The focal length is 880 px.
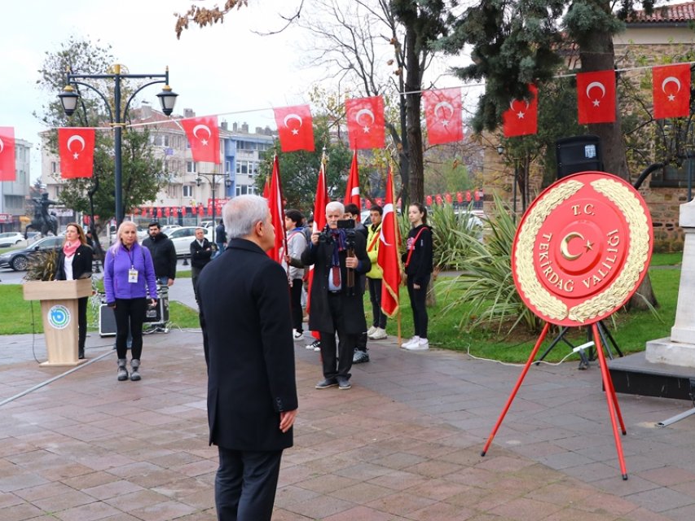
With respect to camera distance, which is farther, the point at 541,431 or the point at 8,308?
the point at 8,308

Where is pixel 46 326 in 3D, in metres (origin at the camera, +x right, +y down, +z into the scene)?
(-3.65, 0.80, 10.93)

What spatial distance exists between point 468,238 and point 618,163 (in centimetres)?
235

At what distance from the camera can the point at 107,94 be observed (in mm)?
30339

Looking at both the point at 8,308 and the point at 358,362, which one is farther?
the point at 8,308

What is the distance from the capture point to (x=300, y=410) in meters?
7.52

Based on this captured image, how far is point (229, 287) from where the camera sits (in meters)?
3.82

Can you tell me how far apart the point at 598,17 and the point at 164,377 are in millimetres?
6723

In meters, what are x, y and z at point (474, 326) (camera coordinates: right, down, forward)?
(1.68, 0.88, 11.47)

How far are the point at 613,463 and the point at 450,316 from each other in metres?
7.27

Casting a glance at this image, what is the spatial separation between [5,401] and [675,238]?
69.1 feet

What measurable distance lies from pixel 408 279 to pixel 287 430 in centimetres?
702

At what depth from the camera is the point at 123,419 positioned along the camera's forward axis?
7.49 metres

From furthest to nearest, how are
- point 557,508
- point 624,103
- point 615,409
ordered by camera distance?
point 624,103 → point 615,409 → point 557,508

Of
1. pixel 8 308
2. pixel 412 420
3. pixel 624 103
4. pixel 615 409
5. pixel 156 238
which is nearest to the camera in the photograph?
pixel 615 409

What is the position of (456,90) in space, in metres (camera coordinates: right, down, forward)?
(1.65, -2.57, 13.18)

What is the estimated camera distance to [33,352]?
11.9 meters

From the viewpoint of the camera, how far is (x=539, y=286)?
5.66m

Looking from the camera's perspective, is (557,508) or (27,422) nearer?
(557,508)

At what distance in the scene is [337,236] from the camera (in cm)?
858

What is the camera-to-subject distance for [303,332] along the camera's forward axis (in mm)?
12928

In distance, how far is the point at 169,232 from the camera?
1852 inches

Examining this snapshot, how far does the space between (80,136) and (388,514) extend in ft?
36.2
